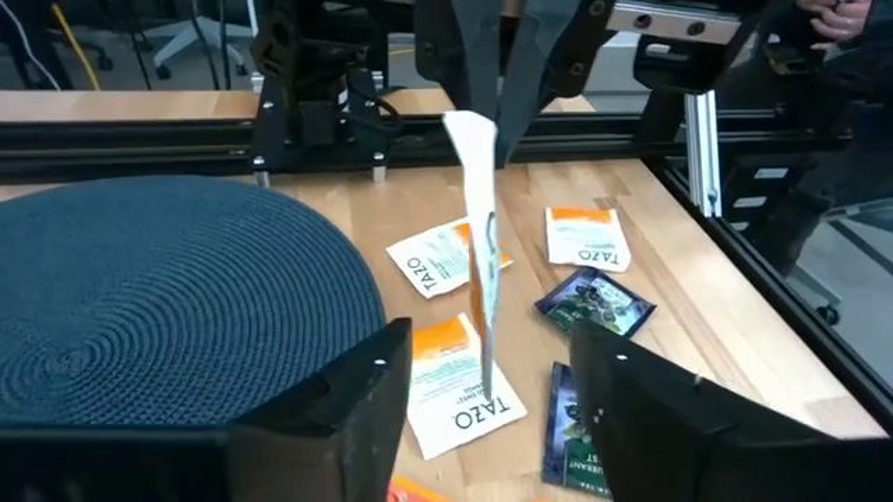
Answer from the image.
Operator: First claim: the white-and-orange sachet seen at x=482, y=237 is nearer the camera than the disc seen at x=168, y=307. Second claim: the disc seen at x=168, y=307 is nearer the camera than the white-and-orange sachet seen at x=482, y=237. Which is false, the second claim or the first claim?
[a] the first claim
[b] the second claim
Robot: b
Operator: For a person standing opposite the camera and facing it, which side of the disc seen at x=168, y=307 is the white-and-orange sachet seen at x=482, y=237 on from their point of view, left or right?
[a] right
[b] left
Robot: b
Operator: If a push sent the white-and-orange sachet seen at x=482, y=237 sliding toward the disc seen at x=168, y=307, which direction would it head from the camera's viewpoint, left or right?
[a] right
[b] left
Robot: b
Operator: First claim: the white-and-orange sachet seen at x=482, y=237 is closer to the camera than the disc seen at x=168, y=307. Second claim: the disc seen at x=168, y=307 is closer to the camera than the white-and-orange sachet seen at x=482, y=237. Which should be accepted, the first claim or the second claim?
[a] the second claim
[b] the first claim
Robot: b
